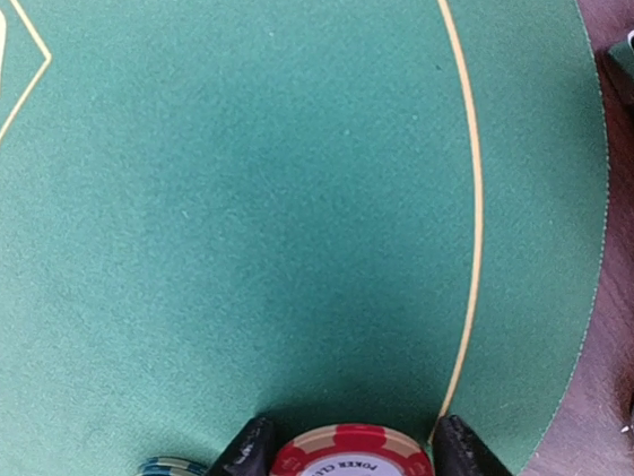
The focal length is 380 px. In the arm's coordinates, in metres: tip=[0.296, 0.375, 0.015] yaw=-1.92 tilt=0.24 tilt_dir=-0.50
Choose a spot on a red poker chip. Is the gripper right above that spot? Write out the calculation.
Red poker chip: pixel (363, 465)
Where the gripper would land: (356, 437)
Error right in the image ≈ 0.000 m
Error up in the image ≈ 0.005 m, ignoring height (the point only appears below the landing spot because of the viewpoint)
Image right, in the arm's axes = (cos(yaw), sin(yaw)) = (cos(-1.92), sin(-1.92)) = (-0.342, -0.940)
Image up, in the arm's axes = (-sin(yaw), cos(yaw)) = (0.940, -0.342)
Move = error right · image right + error up · image up = 0.000 · (-0.342, -0.940) + 0.005 · (0.940, -0.342) = (0.005, -0.002) m
Target = tip + move = (0.296, 0.375) + (0.005, -0.002) = (0.301, 0.373) m
Length of the move = √(0.005² + (-0.002)²) = 0.005 m
Lined up (within 0.02 m)? 0.005 < 0.02, so yes
